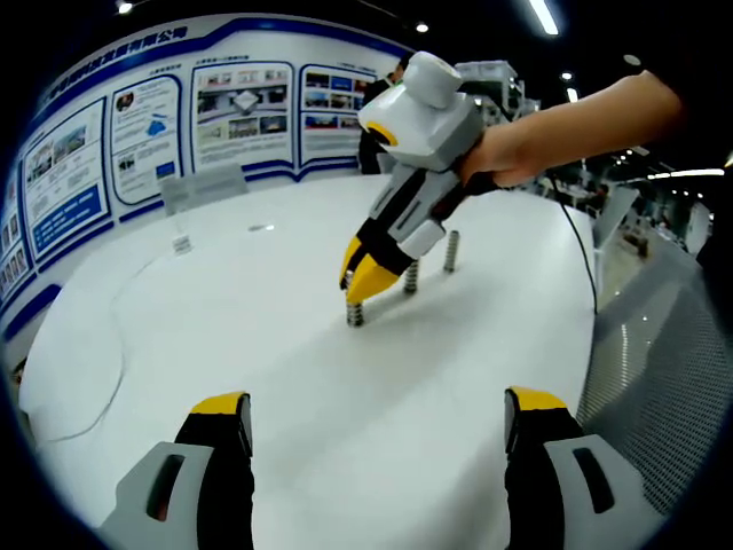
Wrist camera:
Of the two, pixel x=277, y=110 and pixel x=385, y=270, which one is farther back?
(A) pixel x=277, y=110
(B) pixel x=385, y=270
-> A
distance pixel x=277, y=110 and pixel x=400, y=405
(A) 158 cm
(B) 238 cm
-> B
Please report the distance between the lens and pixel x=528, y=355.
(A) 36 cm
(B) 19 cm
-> B
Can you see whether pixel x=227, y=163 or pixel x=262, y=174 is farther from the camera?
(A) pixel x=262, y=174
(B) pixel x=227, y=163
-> A
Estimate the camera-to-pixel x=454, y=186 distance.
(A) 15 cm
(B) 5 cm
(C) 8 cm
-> A
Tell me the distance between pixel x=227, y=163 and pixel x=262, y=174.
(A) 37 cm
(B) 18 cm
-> A
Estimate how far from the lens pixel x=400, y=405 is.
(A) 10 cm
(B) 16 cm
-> B
